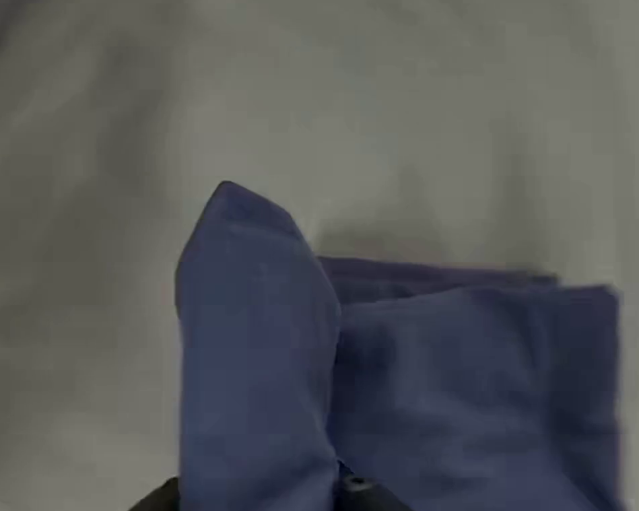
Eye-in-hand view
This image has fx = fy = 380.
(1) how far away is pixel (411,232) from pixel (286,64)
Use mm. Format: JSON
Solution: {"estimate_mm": 121}
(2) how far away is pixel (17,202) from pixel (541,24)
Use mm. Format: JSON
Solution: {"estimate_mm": 383}
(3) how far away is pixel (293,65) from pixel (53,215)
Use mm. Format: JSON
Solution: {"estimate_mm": 159}
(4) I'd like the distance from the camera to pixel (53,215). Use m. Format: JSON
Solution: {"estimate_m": 0.175}
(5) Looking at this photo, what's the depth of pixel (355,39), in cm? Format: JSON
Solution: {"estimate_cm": 21.4}
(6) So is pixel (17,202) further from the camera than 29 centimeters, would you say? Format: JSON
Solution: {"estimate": false}
